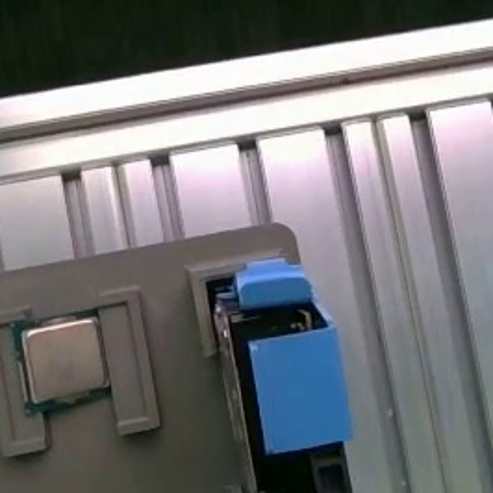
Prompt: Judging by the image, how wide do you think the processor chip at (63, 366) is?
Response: Maybe 3.2 cm.

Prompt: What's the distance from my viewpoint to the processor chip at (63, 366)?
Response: 30.2 cm, roughly.

